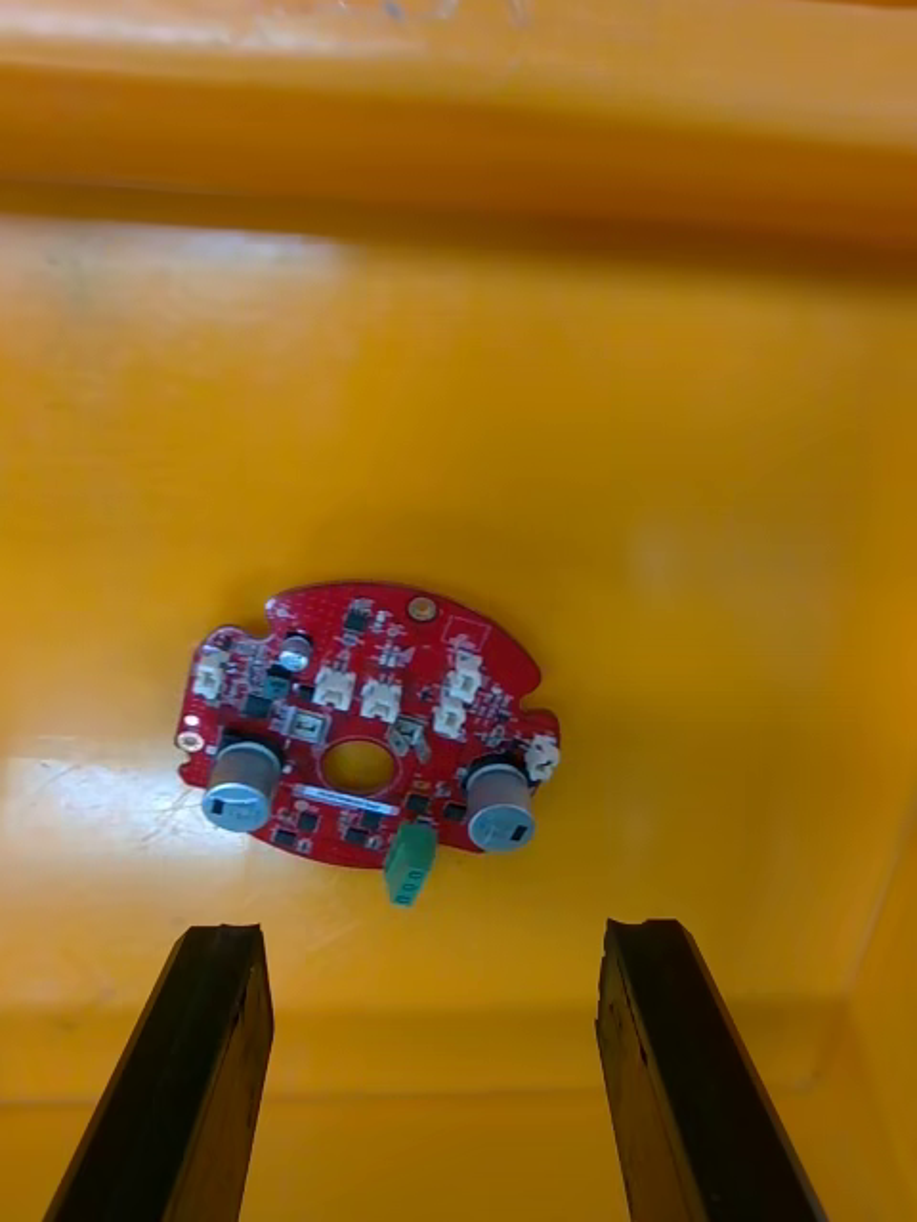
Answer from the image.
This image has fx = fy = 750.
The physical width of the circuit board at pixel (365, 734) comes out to 8.9cm.
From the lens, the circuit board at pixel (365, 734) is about 18.4cm away.
